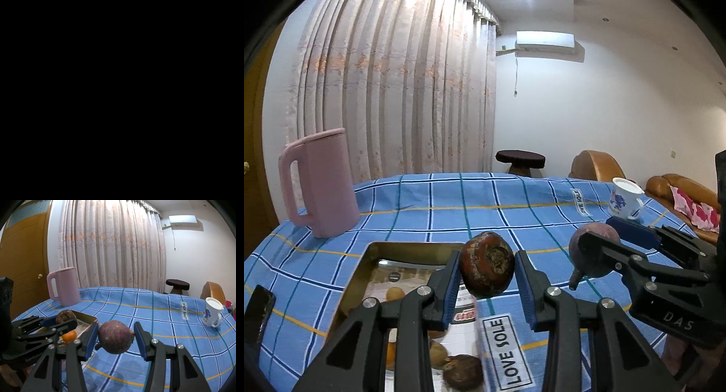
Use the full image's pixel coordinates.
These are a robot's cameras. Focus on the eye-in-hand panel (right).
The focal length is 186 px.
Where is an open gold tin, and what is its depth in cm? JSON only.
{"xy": [360, 273], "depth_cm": 18.8}
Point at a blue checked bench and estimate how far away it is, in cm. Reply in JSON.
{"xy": [454, 211], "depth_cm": 40.9}
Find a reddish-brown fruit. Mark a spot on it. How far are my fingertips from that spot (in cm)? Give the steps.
Where the fingertips would meet: pixel (486, 256), depth ≈ 13.1 cm
Reddish-brown fruit: pixel (487, 268), depth ≈ 10.0 cm
Forward = object depth − fingertip depth = 10.0 − 13.1 = -3.1 cm
Right of the fingertips ≈ 0.1 cm
Down from the fingertips ≈ -0.1 cm
Straight-line distance = √(forward² + right² + down²) = √((-3.1)² + 0.1² + (-0.1)²) = 3.1 cm
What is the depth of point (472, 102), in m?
1.887
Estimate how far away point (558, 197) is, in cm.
46.1
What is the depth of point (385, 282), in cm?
21.8
